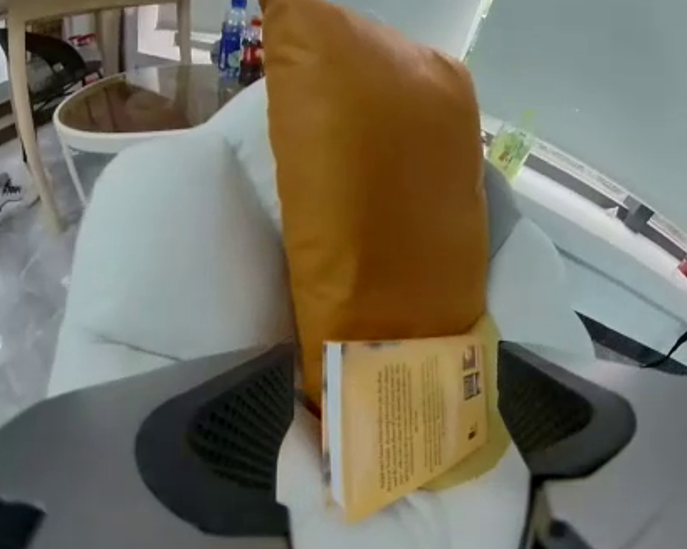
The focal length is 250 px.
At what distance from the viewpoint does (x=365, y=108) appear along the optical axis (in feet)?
0.633

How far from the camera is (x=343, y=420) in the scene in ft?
0.705

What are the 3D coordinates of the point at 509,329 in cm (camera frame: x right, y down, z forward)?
(32.9, 12.8, 45.3)

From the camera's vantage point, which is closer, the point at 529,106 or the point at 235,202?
the point at 235,202

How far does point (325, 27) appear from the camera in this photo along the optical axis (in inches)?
6.57

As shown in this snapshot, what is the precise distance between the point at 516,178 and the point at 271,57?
2.372 feet

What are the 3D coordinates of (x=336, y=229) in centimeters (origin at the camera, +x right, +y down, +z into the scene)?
(-0.7, -4.0, 22.8)

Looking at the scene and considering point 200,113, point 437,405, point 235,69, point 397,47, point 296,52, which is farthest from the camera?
point 200,113

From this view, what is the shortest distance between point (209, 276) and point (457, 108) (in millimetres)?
341

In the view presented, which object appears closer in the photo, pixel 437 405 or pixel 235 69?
pixel 437 405

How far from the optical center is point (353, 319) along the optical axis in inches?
10.37

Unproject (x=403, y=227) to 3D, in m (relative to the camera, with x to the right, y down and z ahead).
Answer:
(0.062, -0.048, 0.256)

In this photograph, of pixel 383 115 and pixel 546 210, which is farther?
pixel 546 210

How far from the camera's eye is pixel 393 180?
0.230 meters

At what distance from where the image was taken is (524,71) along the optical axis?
17.90 inches

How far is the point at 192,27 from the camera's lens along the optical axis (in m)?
0.897

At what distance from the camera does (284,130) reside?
21.0 cm

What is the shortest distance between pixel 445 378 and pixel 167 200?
0.347 meters

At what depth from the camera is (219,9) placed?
0.770 metres

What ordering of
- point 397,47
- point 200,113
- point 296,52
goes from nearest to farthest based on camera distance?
point 296,52 → point 397,47 → point 200,113

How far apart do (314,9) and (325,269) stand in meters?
0.253

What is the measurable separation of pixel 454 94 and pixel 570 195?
73.4 cm

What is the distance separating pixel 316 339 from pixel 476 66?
32.67 inches
